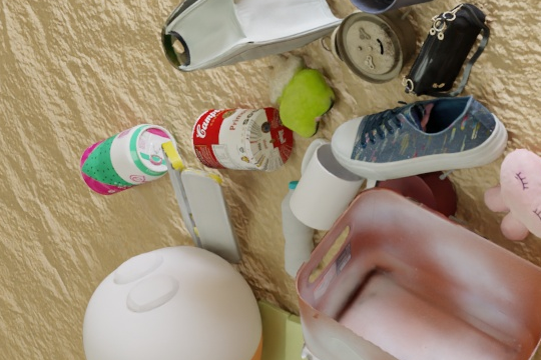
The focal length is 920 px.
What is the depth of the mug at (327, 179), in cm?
121.4
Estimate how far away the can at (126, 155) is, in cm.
146.1
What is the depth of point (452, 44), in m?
1.005
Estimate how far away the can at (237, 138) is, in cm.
127.8
